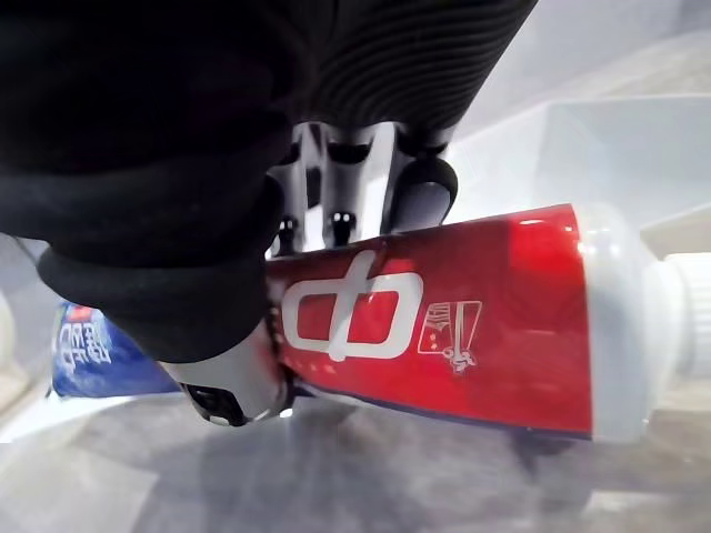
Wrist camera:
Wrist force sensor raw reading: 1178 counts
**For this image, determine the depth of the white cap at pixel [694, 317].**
60 mm

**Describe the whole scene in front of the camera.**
A dark robotic hand with black and silver fingers is holding a red tube with a large white character on it and a white cap at one end. Behind the fingers on the left is a blue package with white lettering. The surface below is pale grey and looks shiny, and there is a whitish container-like shape at the upper right.

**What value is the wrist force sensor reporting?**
1178 counts

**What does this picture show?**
A black and silver robotic hand gripping a red and white tube over a pale grey surface, with a blue package partly hidden behind it.

